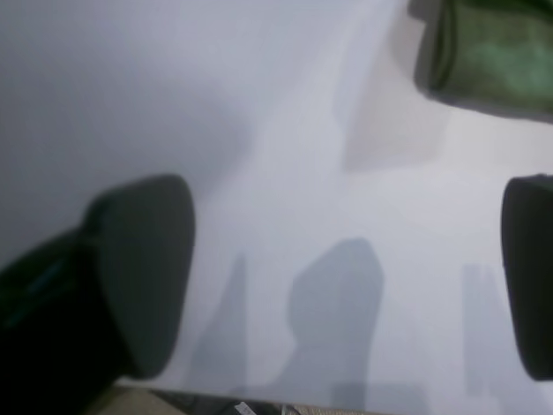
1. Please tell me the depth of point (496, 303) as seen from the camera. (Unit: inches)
It's 6.7 in away.
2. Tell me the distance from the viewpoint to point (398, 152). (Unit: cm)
Approximately 17.2 cm.
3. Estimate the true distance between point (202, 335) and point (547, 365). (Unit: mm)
Estimated: 124 mm.
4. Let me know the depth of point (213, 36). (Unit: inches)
Roughly 6.9 in.
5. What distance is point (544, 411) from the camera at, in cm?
Point (544, 411) sits about 16.7 cm away.
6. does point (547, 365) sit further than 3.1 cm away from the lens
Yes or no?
Yes.
